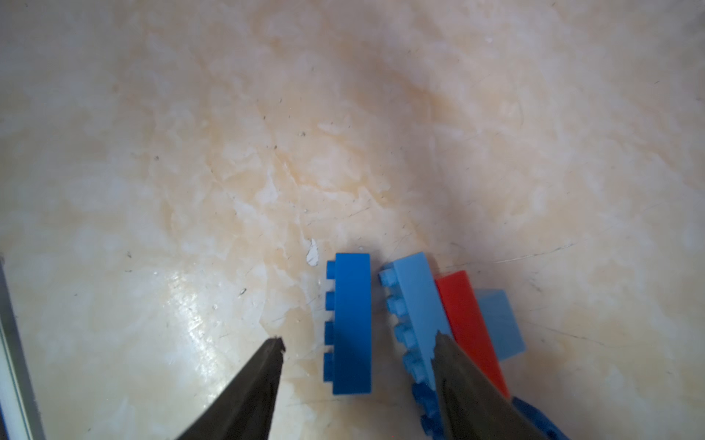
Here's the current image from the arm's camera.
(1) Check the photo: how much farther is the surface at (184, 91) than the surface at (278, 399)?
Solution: 39 mm
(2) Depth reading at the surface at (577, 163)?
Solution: 210 mm
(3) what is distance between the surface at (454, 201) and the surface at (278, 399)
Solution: 167 mm
